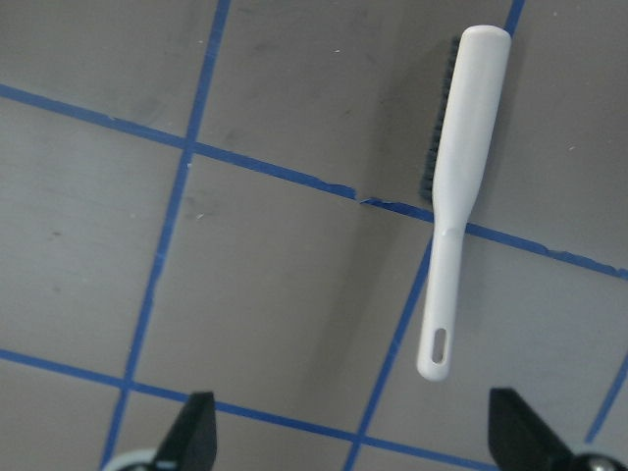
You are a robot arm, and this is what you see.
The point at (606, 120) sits 40.8 cm from the camera.
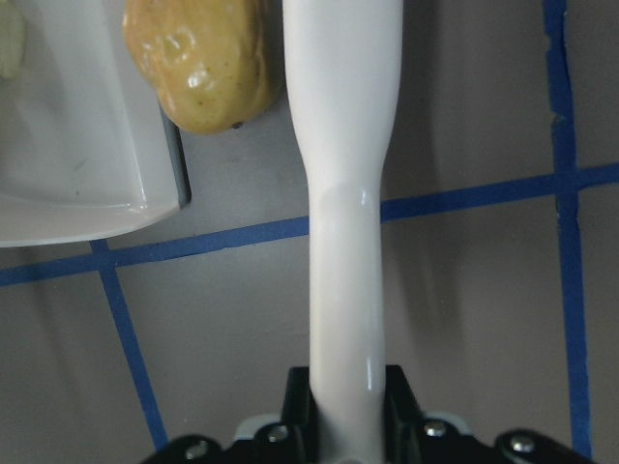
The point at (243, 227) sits 23.2 cm from the camera.
